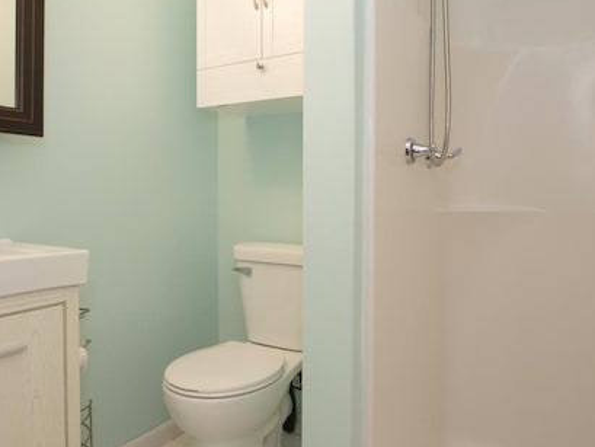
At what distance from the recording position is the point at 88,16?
5.21 ft

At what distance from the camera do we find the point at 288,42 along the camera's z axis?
151 centimetres

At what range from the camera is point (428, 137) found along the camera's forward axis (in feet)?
4.33

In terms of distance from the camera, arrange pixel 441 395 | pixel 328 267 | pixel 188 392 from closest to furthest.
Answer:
pixel 328 267 < pixel 188 392 < pixel 441 395

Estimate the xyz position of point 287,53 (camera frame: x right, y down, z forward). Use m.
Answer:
(-0.02, -0.57, 1.52)

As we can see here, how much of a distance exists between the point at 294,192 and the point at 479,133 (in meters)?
0.77

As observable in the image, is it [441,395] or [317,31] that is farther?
[441,395]

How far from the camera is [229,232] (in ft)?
6.70

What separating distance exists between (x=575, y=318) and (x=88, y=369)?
169 cm

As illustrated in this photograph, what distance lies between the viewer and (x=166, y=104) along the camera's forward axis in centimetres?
184

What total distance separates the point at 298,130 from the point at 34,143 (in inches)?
35.4

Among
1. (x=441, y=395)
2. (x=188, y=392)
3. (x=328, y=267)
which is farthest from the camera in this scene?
(x=441, y=395)

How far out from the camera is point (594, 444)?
51.3 inches

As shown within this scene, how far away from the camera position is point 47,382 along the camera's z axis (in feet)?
3.58

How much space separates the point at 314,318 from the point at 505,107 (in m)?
1.08

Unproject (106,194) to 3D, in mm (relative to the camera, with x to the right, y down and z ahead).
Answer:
(-652, -96, 1647)

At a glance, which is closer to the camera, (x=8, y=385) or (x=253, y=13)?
(x=8, y=385)

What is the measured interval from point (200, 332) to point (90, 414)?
1.82ft

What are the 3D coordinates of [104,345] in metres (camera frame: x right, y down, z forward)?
(-0.67, 0.44, 1.64)

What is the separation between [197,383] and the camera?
1.30 m

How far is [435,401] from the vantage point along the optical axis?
1.46 metres

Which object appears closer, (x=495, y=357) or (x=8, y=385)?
(x=8, y=385)

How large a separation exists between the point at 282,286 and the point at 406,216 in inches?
25.8
